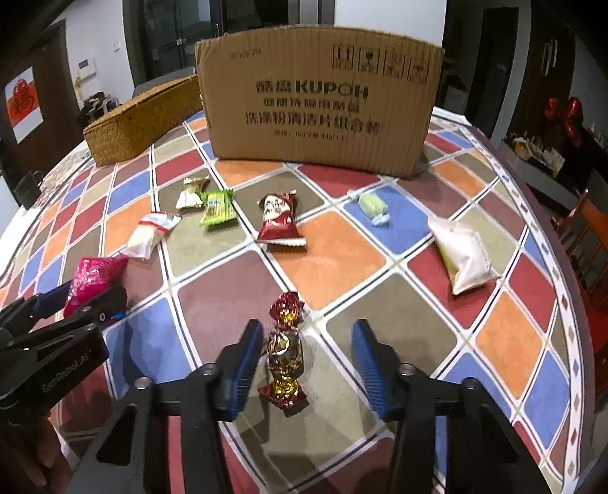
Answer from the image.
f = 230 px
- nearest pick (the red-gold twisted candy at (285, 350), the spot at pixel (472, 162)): red-gold twisted candy at (285, 350)
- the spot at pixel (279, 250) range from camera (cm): 16.9
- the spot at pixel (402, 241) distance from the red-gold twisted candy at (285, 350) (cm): 12.4
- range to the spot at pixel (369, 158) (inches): 8.5
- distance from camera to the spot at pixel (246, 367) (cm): 8.1
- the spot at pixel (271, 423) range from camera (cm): 10.1
